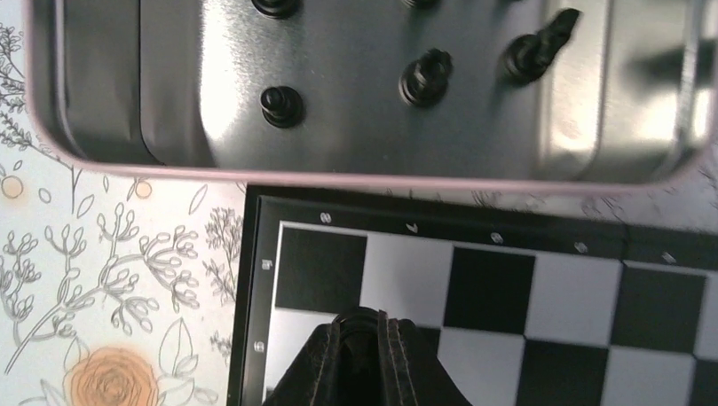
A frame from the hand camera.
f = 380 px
[request] The spot at pixel column 644, row 391 from the spot at pixel column 208, row 249, distance (mm)?
[reply] Roughly 181 millimetres
[request] depth of the spot at pixel column 644, row 391
[mm]
[reply] Roughly 143 millimetres
[request] Work out how far the spot at pixel column 431, row 325 is from the camera's viewpoint. [mm]
[reply] Roughly 142 millimetres
